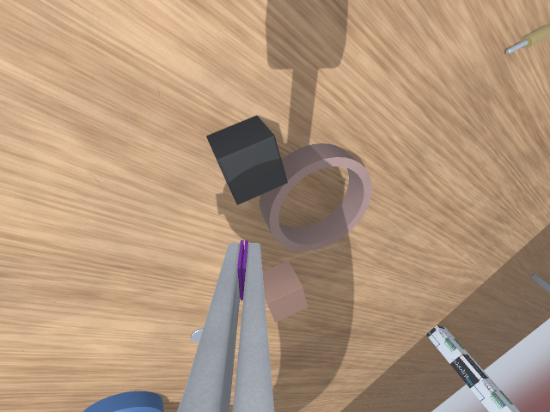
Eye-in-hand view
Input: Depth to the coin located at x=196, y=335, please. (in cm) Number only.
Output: 33.2
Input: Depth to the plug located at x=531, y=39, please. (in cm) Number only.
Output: 25.7
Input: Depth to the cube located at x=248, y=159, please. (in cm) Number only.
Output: 19.4
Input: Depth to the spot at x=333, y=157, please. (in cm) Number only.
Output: 23.4
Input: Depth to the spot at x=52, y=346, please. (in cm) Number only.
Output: 27.4
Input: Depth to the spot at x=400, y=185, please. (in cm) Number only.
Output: 31.5
